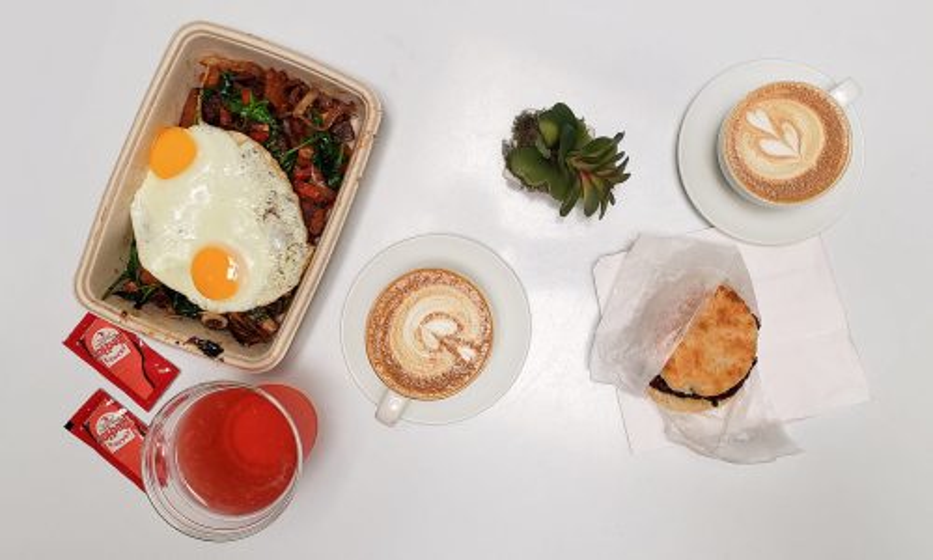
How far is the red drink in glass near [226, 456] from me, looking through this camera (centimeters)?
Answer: The red drink in glass near [226, 456] sits about 89.3 cm away.
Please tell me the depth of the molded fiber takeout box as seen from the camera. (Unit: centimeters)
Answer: It's about 85.5 cm away.
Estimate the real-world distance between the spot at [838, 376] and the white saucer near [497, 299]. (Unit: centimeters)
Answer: The distance is about 26.9 cm.
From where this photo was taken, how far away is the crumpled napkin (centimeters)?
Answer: About 90.3 cm from the camera.
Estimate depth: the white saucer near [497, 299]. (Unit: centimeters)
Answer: Estimated at 90.0 cm.
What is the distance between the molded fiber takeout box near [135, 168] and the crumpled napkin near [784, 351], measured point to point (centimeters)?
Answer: Estimated: 51.0 cm.
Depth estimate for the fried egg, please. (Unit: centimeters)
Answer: It's roughly 85.9 cm from the lens.
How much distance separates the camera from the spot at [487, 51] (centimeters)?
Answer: The depth is 90.9 cm.
